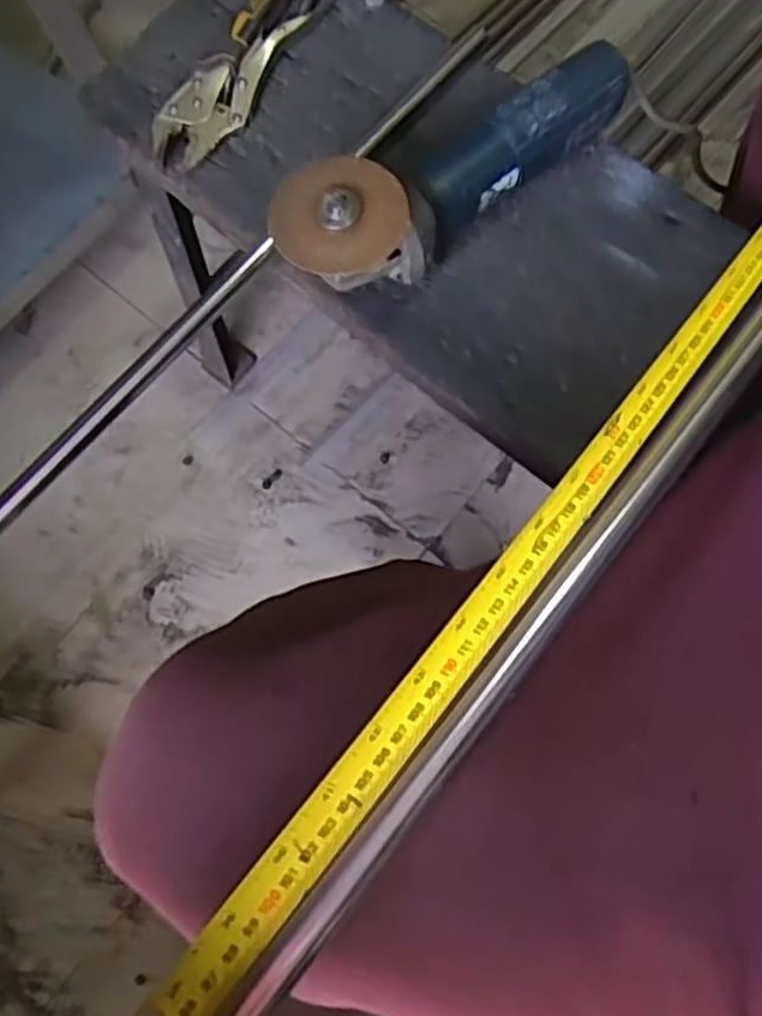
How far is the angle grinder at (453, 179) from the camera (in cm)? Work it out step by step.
Endpoints: (268, 236), (630, 81)
Physical size ~ 28.9 cm
Size in pixels = sqrt((630 - 268)**2 + (236 - 81)**2) = 394 px
Focal length ~ 820 px
Depth = focal length * physical size / size in pixels = 820 * 28.9 / 394 = 60.1 cm
